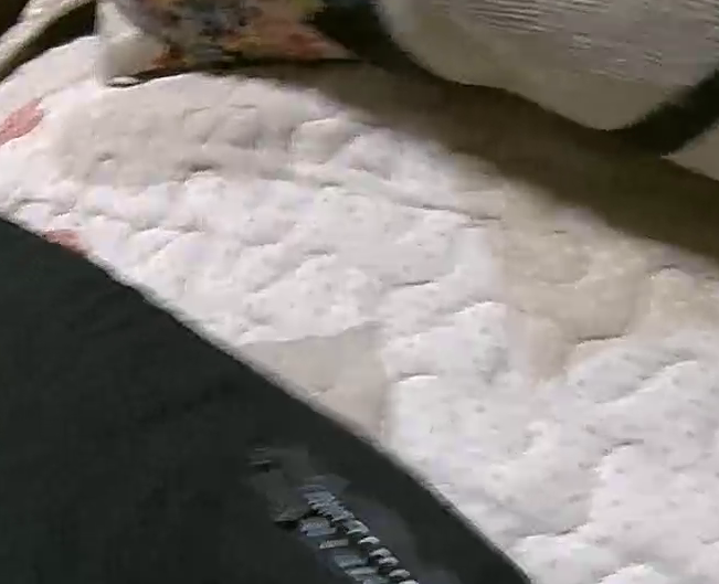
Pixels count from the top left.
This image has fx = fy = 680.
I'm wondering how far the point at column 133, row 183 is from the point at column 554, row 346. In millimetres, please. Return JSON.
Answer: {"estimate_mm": 150}
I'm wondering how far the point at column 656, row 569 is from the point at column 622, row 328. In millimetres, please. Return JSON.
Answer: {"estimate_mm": 52}
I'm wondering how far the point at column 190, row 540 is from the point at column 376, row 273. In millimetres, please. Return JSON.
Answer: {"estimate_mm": 76}
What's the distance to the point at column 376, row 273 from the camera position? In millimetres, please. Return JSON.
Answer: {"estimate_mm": 166}
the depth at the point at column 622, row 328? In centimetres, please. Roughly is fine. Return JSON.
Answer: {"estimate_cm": 14}
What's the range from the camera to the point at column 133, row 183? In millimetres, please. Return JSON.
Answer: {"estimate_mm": 219}
